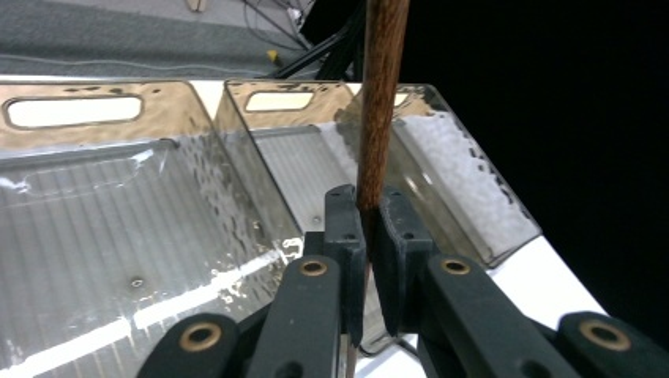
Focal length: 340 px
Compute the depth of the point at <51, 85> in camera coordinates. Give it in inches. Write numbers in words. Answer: Nine inches.
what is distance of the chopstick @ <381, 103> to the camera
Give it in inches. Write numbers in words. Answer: Three inches.
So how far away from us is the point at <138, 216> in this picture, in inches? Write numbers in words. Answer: Eleven inches.
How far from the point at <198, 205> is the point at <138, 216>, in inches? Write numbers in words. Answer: Two inches.
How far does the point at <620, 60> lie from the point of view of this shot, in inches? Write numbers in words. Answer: Thirty-one inches.
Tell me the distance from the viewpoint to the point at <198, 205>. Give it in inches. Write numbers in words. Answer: Twelve inches.
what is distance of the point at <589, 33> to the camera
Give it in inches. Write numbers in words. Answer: Thirty-two inches.
